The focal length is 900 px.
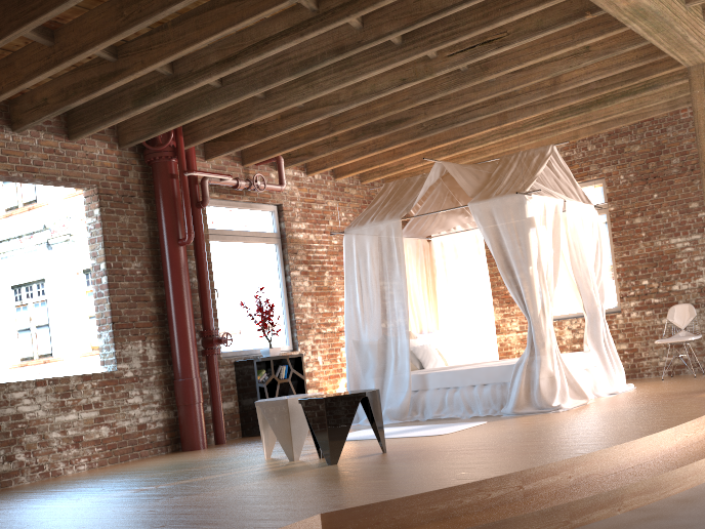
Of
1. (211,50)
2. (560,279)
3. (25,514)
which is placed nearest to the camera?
(25,514)

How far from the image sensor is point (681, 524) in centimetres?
449

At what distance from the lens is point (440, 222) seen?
35.8 feet

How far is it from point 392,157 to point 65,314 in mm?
17278

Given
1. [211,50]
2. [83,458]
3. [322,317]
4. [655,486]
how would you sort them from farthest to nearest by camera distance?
[322,317] → [83,458] → [211,50] → [655,486]

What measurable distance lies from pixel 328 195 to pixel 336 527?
7.80 meters

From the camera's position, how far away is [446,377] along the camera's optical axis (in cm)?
913

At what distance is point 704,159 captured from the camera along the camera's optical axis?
27.8 ft

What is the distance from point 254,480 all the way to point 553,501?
2.21m

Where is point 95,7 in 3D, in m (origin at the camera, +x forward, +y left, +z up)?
(6.78, 1.85, 1.84)

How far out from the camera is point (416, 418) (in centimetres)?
918

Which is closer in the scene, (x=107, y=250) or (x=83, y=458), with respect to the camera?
(x=83, y=458)

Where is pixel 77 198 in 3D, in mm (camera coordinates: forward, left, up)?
(25980, 7641, 1817)

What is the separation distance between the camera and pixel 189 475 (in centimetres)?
695

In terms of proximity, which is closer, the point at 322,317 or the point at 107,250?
the point at 107,250

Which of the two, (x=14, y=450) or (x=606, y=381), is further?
(x=606, y=381)

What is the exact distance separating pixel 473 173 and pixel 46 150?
13.7 ft

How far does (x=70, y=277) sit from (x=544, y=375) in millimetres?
20269

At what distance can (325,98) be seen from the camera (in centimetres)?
925

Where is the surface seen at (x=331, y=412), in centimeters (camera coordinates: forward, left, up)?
(646, 14, -106)

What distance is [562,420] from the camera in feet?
24.4

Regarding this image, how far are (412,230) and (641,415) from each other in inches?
175

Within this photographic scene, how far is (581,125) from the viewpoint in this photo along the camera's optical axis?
37.1 feet
